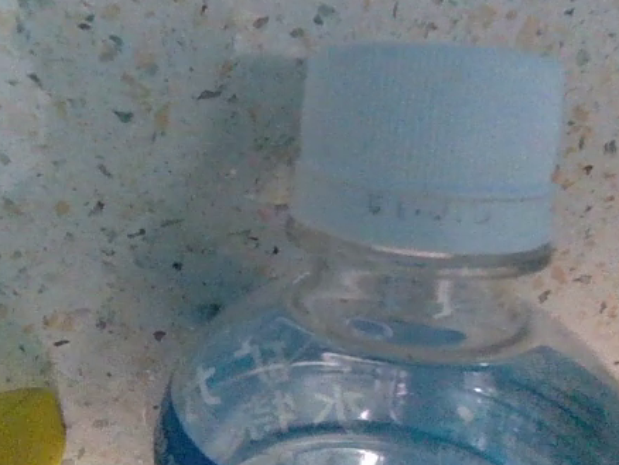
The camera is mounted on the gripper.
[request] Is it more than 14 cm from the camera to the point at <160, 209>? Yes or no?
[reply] no
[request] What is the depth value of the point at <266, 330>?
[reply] roughly 8.6 cm
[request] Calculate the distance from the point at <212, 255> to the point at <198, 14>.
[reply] roughly 3.9 cm
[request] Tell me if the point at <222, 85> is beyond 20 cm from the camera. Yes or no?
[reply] no
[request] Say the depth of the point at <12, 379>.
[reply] roughly 9.1 cm
